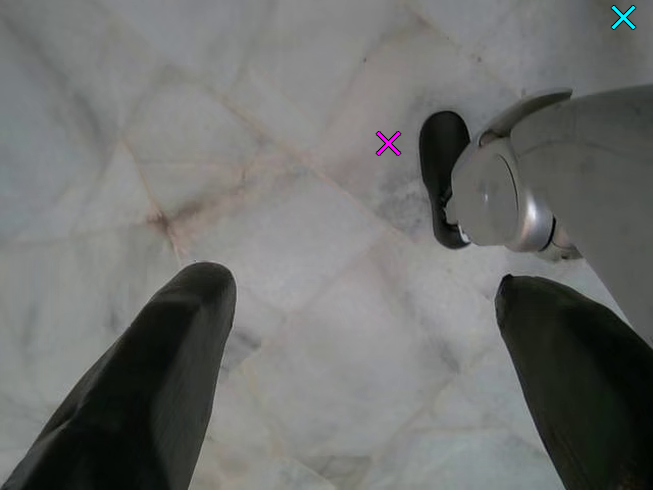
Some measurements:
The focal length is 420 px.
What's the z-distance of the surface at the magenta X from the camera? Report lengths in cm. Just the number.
59.4
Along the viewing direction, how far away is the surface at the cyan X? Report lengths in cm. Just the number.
52.3
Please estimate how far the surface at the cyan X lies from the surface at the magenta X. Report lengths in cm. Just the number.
33.0
